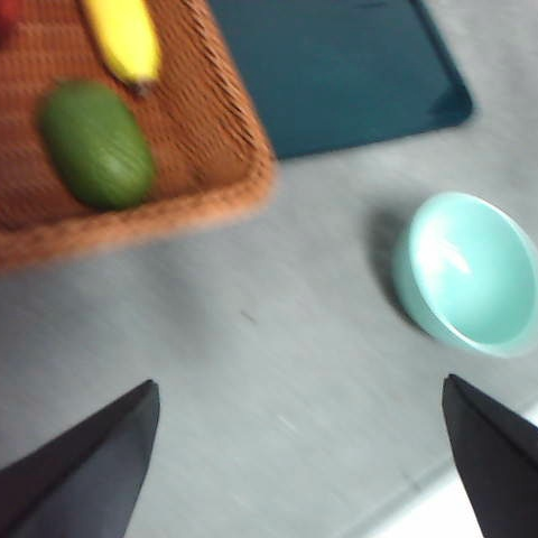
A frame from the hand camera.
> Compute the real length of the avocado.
3.1 inches
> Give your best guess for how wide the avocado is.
2.0 inches
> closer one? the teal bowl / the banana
The banana
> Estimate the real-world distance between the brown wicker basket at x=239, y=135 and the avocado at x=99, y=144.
3.5 inches
